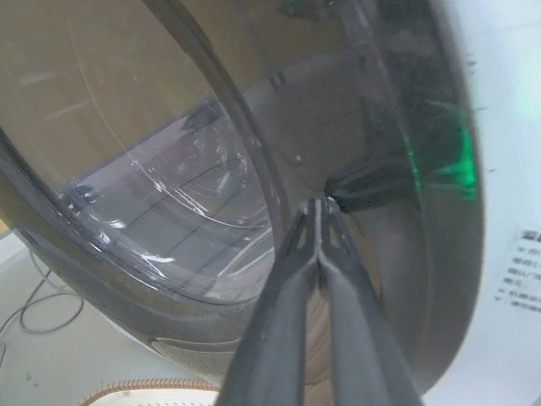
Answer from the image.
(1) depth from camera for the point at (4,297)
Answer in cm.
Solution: about 87.5 centimeters
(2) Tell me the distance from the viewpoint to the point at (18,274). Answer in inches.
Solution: about 36.8 inches
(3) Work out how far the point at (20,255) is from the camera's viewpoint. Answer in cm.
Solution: about 100.2 centimeters
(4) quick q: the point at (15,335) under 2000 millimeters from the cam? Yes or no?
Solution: yes
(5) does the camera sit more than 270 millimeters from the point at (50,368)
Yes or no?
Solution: yes
